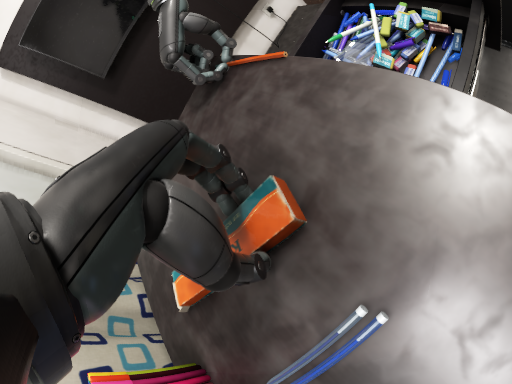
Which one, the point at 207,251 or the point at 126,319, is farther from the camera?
the point at 126,319

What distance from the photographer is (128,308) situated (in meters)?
0.325

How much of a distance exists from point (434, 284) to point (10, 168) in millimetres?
1029

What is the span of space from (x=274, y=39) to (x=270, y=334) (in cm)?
174.7

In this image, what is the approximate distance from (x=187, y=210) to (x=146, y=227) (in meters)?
0.018

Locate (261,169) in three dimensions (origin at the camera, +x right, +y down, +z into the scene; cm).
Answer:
(0.5, -2.2, 23.1)

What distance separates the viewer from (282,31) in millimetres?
1386

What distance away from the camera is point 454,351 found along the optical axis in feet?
0.254

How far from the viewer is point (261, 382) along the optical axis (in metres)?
0.162

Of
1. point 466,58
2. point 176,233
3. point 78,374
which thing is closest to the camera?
point 176,233

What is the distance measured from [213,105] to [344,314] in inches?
12.86

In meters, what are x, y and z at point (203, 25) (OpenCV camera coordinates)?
(-0.081, -0.256, 0.287)

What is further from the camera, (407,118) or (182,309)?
(182,309)

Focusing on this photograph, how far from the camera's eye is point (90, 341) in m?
0.221

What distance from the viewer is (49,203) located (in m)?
0.050

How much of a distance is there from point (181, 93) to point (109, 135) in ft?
1.650

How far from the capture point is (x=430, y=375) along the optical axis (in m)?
0.081

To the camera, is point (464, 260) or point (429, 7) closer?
point (464, 260)

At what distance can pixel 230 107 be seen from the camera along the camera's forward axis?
0.997ft

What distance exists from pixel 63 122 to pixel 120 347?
130.0 centimetres

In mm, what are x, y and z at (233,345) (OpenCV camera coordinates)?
(-23, 154, 197)

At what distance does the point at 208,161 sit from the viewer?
0.170 m

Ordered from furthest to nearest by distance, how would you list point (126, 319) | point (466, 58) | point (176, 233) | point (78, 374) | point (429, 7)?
point (126, 319)
point (429, 7)
point (78, 374)
point (466, 58)
point (176, 233)
